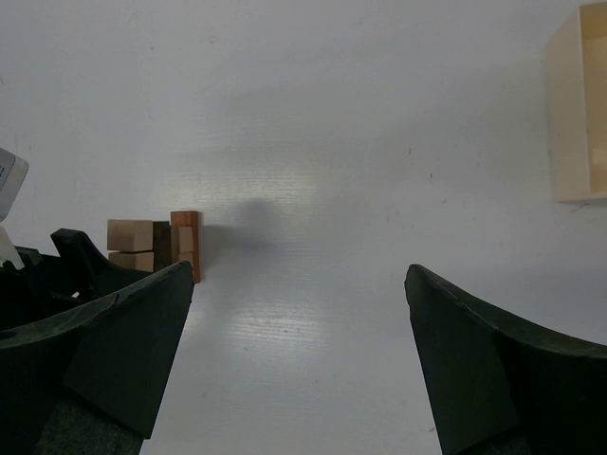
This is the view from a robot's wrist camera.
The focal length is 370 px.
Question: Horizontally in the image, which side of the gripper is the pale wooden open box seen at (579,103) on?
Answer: right

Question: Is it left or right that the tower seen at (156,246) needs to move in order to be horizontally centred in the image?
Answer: right

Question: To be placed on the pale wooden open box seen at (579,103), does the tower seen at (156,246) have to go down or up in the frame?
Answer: up

